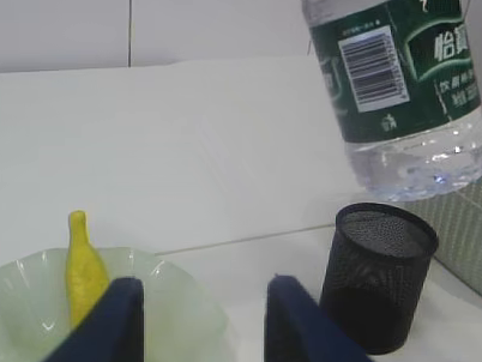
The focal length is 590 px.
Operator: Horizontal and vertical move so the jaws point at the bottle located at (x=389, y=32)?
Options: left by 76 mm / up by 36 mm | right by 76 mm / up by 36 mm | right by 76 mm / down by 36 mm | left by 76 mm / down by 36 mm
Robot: right by 76 mm / up by 36 mm
